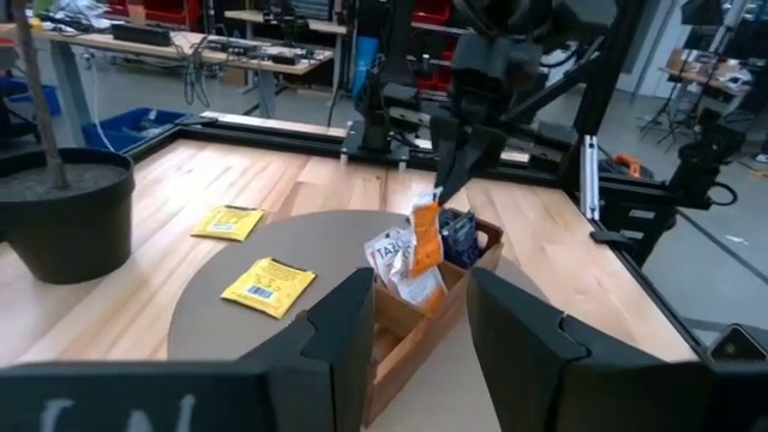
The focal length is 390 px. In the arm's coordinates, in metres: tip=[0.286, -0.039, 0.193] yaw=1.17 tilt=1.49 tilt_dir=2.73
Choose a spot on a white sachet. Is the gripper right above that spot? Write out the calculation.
White sachet: at (394, 255)
Going straight down, the gripper lands: below the picture
Gap right in the picture ≈ 0.013 m
Gap up in the picture ≈ 0.215 m
Picture right, in the arm's axes = (cos(yaw), sin(yaw)) = (cos(1.17), sin(1.17)) = (0.390, 0.921)
Picture up, in the arm's axes = (-sin(yaw), cos(yaw)) = (-0.921, 0.390)
Move = gap right * picture right + gap up * picture up = 0.013 * (0.390, 0.921) + 0.215 * (-0.921, 0.390) = (-0.193, 0.096) m
Target = tip + move = (0.286, -0.039) + (-0.193, 0.096) = (0.093, 0.057) m
Distance to move = sqrt((-0.193)^2 + 0.096^2) = 0.216 m
Lined up (within 0.02 m)? 0.216 >= 0.02, so no
